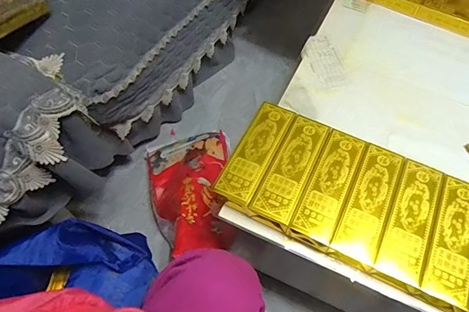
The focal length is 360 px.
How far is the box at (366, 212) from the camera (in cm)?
58.0
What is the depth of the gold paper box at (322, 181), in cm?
58.9
